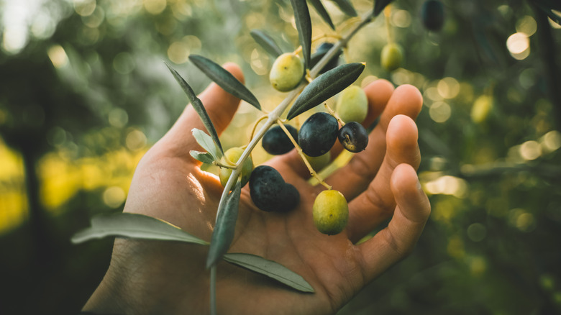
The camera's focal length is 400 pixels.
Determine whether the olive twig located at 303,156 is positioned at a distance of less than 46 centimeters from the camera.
yes
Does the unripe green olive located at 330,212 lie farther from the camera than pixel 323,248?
no
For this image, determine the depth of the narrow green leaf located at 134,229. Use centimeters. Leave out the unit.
15.8
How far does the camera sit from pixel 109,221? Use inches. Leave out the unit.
6.2
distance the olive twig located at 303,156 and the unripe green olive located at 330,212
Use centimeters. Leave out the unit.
3.1
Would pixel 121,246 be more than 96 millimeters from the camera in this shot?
yes
